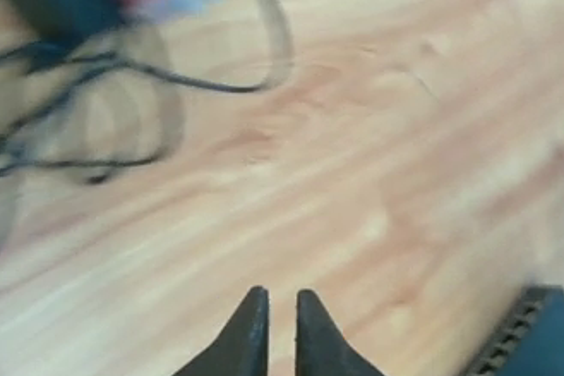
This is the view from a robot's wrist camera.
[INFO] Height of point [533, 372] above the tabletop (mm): 26
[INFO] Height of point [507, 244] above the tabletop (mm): 0
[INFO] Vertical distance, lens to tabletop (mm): 243
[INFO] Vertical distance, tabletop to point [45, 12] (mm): 28
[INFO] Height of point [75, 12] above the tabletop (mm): 32
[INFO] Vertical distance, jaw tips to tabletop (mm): 126
